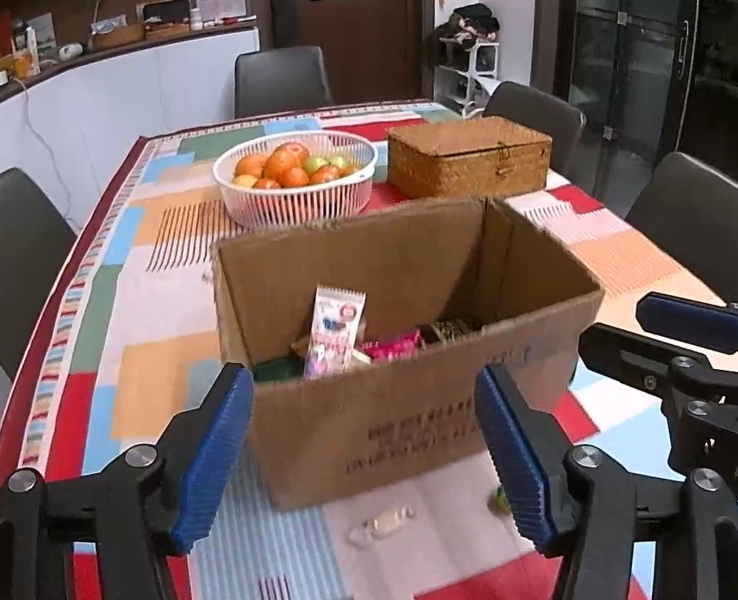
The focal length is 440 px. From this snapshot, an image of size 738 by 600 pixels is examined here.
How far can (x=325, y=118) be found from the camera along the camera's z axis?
3.545 feet

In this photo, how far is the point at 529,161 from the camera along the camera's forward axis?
66.6 cm

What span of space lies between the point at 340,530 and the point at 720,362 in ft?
1.437

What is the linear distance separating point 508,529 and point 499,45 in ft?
7.745

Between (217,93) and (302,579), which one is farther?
(217,93)

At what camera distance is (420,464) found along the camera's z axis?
30.5 cm

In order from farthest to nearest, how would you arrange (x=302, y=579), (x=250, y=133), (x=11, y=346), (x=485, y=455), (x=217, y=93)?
(x=217, y=93)
(x=250, y=133)
(x=11, y=346)
(x=485, y=455)
(x=302, y=579)

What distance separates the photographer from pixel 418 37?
216.5 centimetres

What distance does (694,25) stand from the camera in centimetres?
94.8

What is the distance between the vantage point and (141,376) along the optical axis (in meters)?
0.398

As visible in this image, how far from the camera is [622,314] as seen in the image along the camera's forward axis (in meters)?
0.455

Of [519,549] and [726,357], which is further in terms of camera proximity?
[726,357]

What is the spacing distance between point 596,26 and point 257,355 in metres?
1.924

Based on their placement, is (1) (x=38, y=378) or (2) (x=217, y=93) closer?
(1) (x=38, y=378)

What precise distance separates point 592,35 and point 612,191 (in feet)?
2.313

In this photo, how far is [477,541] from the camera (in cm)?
27.5

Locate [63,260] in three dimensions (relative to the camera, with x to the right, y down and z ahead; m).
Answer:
(-0.674, -0.072, 0.795)

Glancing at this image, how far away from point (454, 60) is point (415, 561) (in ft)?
7.777

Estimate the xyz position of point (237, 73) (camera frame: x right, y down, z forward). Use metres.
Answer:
(-0.529, -0.896, 1.524)

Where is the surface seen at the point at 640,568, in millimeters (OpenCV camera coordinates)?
(200, 205, 233)

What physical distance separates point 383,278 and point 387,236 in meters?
0.040

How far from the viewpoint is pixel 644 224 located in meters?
0.676

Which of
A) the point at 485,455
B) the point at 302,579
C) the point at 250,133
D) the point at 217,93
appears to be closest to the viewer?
the point at 302,579
